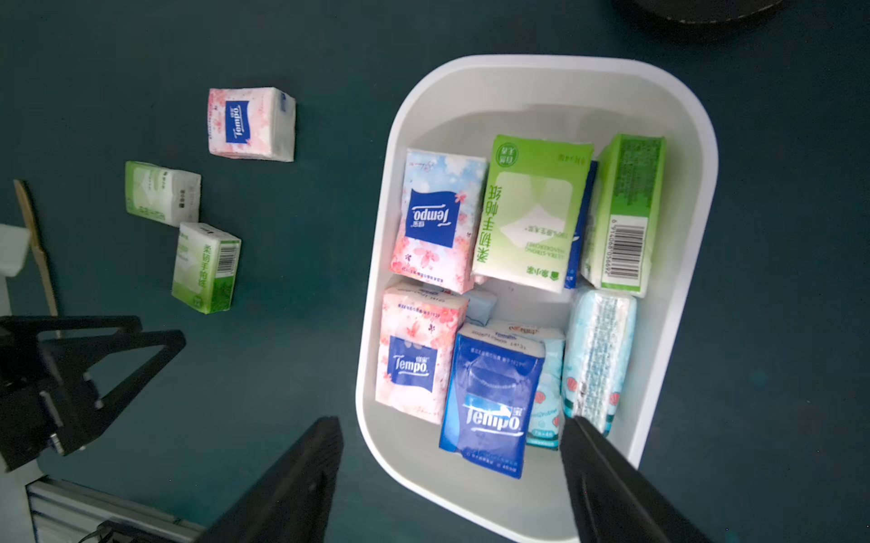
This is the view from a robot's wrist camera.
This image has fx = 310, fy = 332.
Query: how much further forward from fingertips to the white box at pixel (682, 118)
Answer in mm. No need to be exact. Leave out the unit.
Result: 94
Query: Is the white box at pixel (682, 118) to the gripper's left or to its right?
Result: right
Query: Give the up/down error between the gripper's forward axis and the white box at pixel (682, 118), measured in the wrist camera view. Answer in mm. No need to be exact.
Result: up by 82
